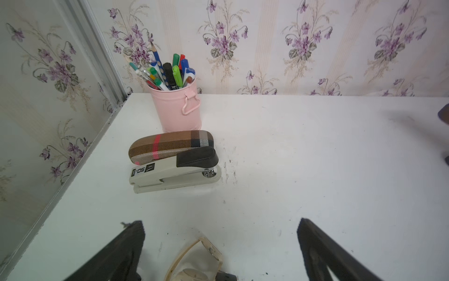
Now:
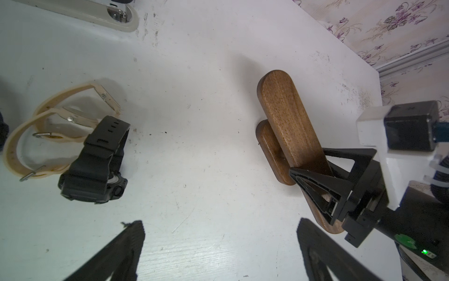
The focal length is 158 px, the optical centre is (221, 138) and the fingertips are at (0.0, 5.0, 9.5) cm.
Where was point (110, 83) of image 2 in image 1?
[210, 230]
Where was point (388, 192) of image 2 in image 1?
out of view
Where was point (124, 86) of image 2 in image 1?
[220, 229]
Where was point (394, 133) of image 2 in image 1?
out of view
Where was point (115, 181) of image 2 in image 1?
out of view
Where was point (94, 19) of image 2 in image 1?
[195, 183]
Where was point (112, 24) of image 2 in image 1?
[206, 181]
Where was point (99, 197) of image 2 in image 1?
out of view
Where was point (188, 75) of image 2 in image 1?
[268, 199]
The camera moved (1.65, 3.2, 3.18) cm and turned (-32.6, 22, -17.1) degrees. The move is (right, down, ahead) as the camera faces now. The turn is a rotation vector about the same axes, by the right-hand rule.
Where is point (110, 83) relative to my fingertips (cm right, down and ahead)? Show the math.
In image 1: (210, 230)
Lens distortion: small, but non-square pixels can throw off triangulation
Depth by eye ≈ 20.1 cm
Right of the camera ≈ -14.2 cm
Down from the camera ≈ -6.6 cm
Offset = (right, down, depth) - fingertips = (-14.2, -6.6, 20.1) - (0.0, 5.0, 9.5) = (-14.2, -11.6, 10.6) cm
Between the fingers? no
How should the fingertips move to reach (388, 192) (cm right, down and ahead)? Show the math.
In image 1: out of view, so can't triangulate
Depth by eye ≈ 15.6 cm
Right of the camera ≈ 16.6 cm
Down from the camera ≈ 5.0 cm
Offset = (right, down, depth) - fingertips = (16.6, 5.0, 15.6) - (0.0, 5.0, 9.5) = (16.6, 0.0, 6.1) cm
Between the fingers? no
